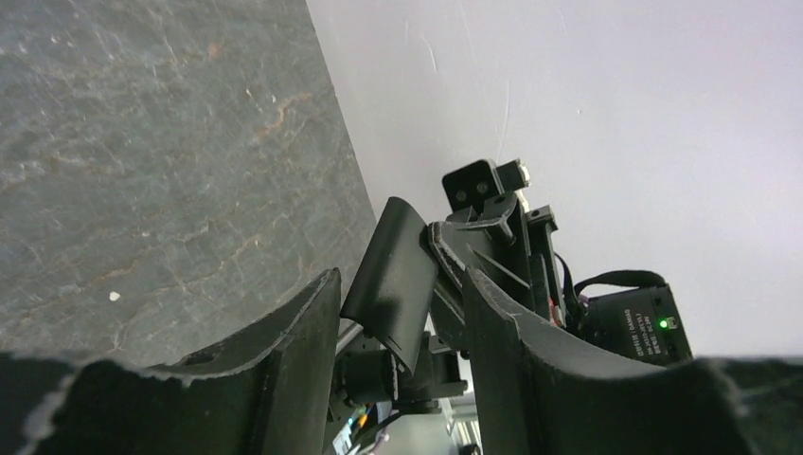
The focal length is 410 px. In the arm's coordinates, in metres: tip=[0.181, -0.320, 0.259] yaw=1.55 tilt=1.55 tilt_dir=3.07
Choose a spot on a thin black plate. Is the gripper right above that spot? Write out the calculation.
Thin black plate: at (396, 275)
Going straight down, the gripper lands at: (400, 281)
Gap right in the image ≈ -0.002 m
Gap up in the image ≈ 0.001 m
Image right, in the arm's axes = (cos(yaw), sin(yaw)) = (cos(1.55), sin(1.55)) = (0.021, 1.000)
Image up, in the arm's axes = (-sin(yaw), cos(yaw)) = (-1.000, 0.021)
Move = gap right × image right + gap up × image up = -0.002 × (0.021, 1.000) + 0.001 × (-1.000, 0.021) = (-0.001, -0.002) m
Target = tip + move = (0.181, -0.320) + (-0.001, -0.002) = (0.180, -0.322) m
Length of the move = √((-0.001)² + (-0.002)²) = 0.002 m
Lined up (within 0.02 m)? 0.002 < 0.02, so yes
